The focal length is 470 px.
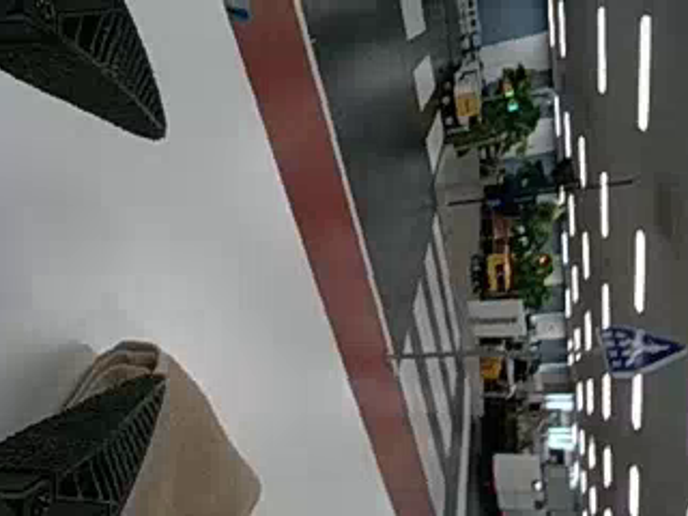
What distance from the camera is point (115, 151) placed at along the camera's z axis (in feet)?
1.11

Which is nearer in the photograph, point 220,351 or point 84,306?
point 84,306

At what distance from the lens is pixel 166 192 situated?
15.24 inches

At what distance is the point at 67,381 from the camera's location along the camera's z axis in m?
0.29

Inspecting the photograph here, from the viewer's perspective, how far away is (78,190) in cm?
30.6

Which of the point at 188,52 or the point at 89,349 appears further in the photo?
the point at 188,52

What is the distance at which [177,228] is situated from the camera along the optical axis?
39.8 cm

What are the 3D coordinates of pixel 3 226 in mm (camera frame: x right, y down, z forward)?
(-189, -17, 258)

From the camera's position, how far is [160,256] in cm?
37.5

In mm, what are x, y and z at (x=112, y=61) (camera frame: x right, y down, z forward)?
(-69, -59, 139)

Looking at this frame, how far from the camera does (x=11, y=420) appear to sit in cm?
25.6

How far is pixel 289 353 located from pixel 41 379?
0.33 m

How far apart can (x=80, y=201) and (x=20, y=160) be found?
0.04 metres

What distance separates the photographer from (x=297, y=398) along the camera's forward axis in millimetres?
591

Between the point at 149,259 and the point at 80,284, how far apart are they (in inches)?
2.56

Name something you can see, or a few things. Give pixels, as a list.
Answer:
- towel (201, 452)

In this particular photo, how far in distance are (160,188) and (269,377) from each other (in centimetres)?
25.1

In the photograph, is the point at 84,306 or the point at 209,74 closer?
the point at 84,306
